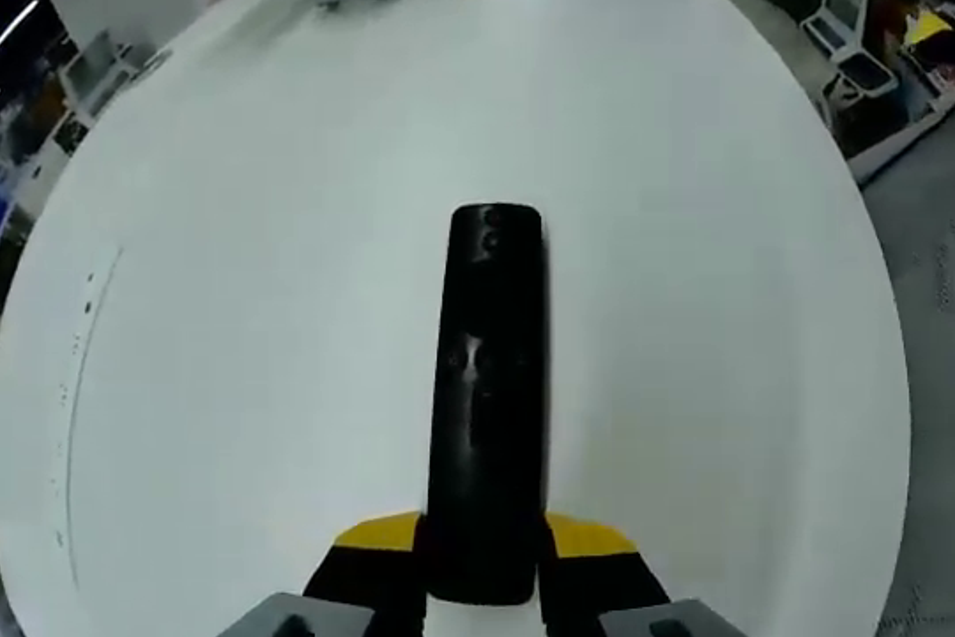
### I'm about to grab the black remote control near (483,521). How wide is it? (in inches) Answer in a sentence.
A gripper closing on the black remote control near (483,521) needs an opening of about 1.4 inches.

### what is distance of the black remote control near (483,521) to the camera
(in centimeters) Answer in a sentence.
The distance between the lens and the black remote control near (483,521) is 10.3 centimeters.

